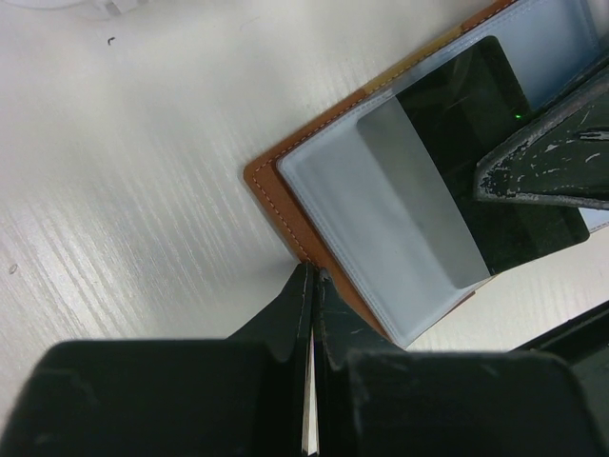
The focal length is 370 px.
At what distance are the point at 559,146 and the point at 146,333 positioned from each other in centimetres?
16.1

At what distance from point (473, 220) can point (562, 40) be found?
3.22 inches

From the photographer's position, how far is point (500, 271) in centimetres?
15.7

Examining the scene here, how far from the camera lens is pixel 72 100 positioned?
12.3 centimetres

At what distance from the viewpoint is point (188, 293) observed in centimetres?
14.2

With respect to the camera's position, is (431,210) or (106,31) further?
(431,210)

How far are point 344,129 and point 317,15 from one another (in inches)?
1.67

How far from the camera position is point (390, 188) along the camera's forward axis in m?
0.15

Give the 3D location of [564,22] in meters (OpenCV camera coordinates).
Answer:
(0.104, -0.084, 0.150)

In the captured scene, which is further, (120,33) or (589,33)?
(589,33)

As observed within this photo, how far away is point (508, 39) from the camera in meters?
0.14

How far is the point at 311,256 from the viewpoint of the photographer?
0.15 metres

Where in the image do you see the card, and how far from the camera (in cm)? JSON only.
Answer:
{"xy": [466, 133], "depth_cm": 13.8}

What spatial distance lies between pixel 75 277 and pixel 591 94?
0.594 ft

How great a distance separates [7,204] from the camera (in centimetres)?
12.4

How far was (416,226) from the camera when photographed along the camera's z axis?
0.15 meters

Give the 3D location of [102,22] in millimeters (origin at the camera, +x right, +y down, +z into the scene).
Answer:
(-68, -68, 121)
